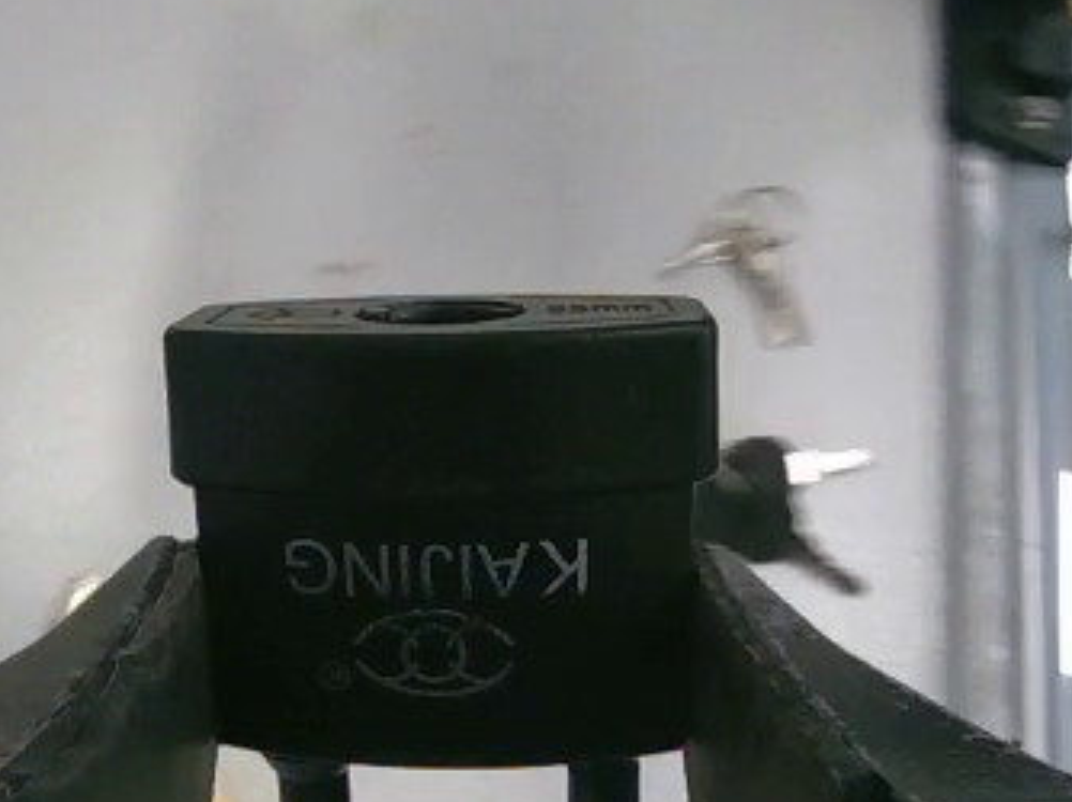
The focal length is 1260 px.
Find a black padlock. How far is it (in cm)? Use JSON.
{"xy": [441, 482], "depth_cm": 12.4}
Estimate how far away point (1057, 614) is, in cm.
47.7
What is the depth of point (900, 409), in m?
0.466
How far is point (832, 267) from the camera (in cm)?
46.8
